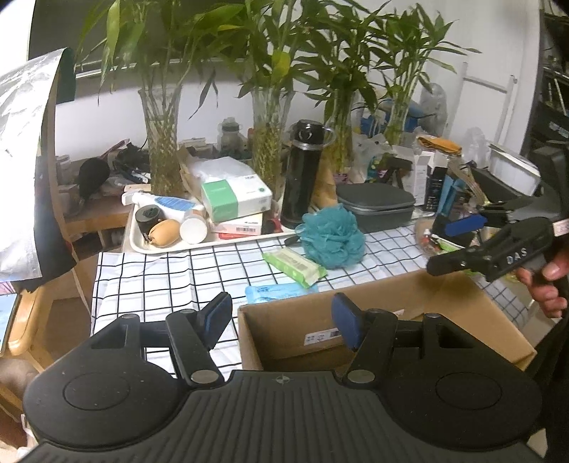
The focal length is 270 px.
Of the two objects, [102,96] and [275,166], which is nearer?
[275,166]

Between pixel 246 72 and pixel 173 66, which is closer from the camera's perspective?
pixel 173 66

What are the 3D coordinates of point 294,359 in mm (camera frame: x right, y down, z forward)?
(13, 128, 257)

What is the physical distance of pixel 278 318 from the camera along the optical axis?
21.4 cm

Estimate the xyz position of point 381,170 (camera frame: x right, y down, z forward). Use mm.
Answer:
(307, -208, 760)

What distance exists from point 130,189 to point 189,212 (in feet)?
0.884

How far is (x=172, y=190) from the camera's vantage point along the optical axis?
1.934 feet

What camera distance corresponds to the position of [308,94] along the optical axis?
1.900 feet

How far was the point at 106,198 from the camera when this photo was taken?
756 mm

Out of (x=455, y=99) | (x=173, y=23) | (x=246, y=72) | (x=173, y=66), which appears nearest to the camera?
(x=173, y=23)

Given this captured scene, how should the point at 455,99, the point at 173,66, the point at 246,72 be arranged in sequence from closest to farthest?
the point at 173,66, the point at 246,72, the point at 455,99

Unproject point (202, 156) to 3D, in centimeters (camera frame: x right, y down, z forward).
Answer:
(-28.5, -28.9, 87.8)

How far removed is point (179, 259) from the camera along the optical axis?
47.1 centimetres

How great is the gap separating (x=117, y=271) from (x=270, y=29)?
24.00 inches

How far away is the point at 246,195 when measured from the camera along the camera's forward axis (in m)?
0.527

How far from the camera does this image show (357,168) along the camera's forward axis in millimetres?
820

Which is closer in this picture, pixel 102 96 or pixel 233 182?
pixel 233 182

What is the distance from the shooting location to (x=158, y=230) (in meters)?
0.470

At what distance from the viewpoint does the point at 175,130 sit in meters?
0.544

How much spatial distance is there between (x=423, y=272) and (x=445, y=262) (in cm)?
6.1

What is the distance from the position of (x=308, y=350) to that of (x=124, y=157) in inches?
32.70

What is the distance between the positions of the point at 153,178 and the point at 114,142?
57.4 cm

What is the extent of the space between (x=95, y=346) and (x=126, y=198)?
0.596 meters
